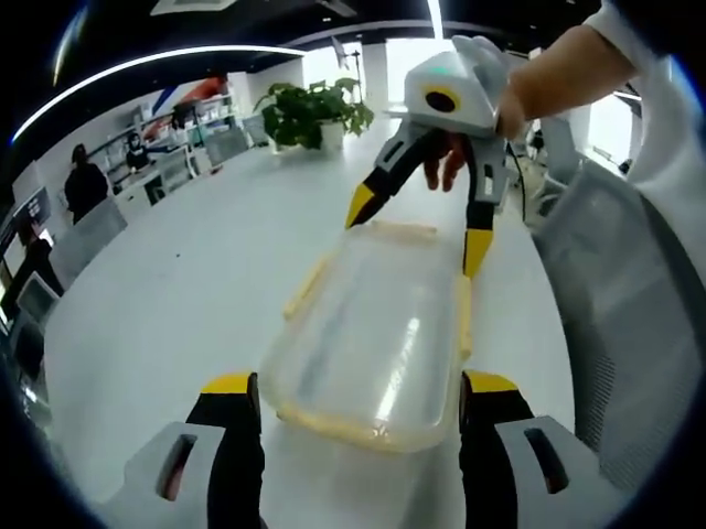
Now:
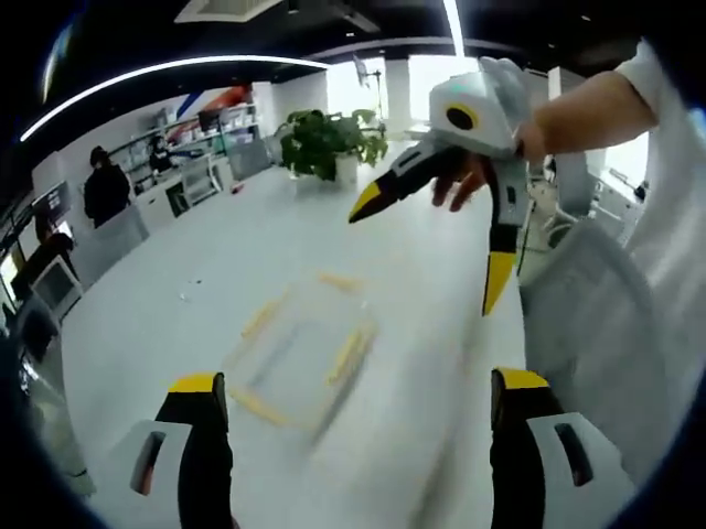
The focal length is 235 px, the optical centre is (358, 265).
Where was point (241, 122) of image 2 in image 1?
[217, 114]
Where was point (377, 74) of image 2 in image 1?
[356, 54]
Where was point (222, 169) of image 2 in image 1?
[200, 159]
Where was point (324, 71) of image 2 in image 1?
[301, 57]
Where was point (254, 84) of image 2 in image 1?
[229, 74]
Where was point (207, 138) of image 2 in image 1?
[184, 131]
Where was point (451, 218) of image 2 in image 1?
hidden
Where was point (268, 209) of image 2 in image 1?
[251, 182]
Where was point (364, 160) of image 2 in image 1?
[349, 129]
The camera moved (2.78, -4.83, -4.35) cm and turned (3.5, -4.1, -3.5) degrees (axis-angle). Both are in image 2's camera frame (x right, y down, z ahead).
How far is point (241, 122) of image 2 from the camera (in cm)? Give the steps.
In image 1: (217, 114)
Lens distortion: too large to triangulate
Depth by eye ≈ 434.4 cm
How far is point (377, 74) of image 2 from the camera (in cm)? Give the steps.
In image 1: (356, 54)
Lens distortion: too large to triangulate
Depth by eye ≈ 162.0 cm
